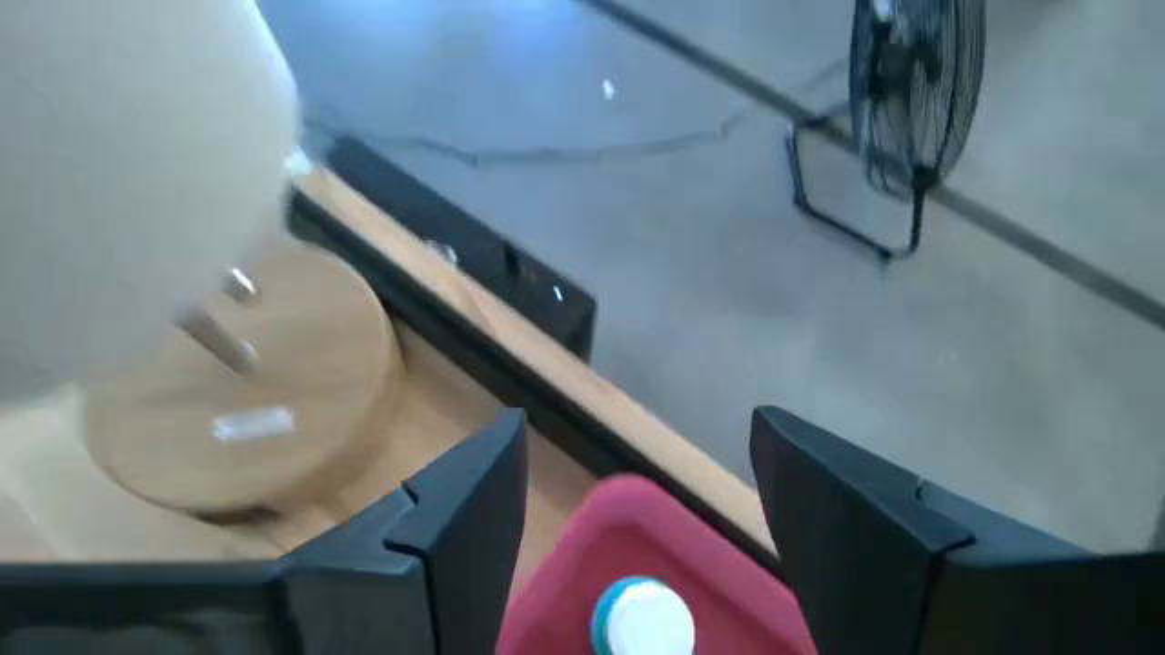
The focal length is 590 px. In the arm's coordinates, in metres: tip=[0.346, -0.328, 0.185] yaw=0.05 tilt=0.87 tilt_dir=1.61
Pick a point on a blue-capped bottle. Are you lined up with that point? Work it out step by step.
Blue-capped bottle: at (641, 617)
Where the gripper would land if lowered straight down: (609, 564)
Error right in the picture ≈ 0.007 m
Error up in the picture ≈ -0.027 m
Picture right, in the arm's axes = (cos(yaw), sin(yaw)) = (cos(0.05), sin(0.05)) = (0.999, 0.050)
Picture up, in the arm's axes = (-sin(yaw), cos(yaw)) = (-0.050, 0.999)
Move = error right × picture right + error up × picture up = 0.007 × (0.999, 0.050) + (-0.027) × (-0.050, 0.999) = (0.008, -0.027) m
Goal = tip + move = (0.346, -0.328) + (0.008, -0.027) = (0.354, -0.355) m
Length of the move = √(0.008² + (-0.027)²) = 0.028 m
Lined up (within 0.02 m)? 0.028 ≥ 0.02, so no
